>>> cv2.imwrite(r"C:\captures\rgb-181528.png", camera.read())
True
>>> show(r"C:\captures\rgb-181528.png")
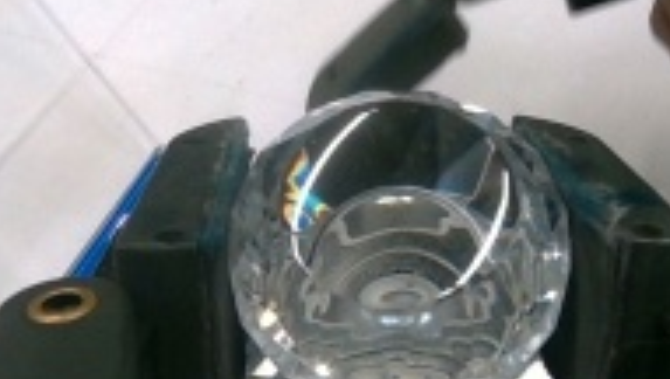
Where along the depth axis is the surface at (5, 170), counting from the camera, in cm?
30.3 centimeters
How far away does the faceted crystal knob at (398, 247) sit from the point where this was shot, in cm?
8.0 centimeters
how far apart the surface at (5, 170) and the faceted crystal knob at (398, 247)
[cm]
26.3 centimeters
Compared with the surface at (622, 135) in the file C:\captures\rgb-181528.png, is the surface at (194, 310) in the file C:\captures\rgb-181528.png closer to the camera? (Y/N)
Y
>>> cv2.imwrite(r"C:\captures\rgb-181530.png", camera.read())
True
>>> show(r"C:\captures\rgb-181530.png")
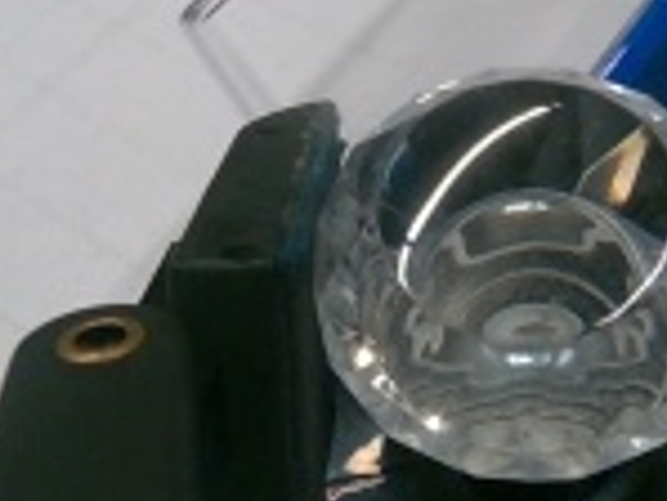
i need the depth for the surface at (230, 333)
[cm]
8.0 centimeters
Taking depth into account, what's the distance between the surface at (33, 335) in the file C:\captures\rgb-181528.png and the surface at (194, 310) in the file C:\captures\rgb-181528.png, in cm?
1.5 centimeters
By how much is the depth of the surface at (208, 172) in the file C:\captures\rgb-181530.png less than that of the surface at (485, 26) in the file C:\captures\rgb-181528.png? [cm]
5.7 centimeters
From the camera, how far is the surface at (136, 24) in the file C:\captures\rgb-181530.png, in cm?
31.3 centimeters
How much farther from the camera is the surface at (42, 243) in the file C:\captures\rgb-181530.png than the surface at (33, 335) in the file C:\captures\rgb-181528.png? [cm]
20.5 centimeters
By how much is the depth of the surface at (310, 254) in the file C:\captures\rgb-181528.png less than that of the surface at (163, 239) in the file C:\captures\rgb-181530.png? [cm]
18.5 centimeters
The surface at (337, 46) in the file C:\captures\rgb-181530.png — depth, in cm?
28.9 centimeters
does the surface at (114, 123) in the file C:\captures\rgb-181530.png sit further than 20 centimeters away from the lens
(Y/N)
Y
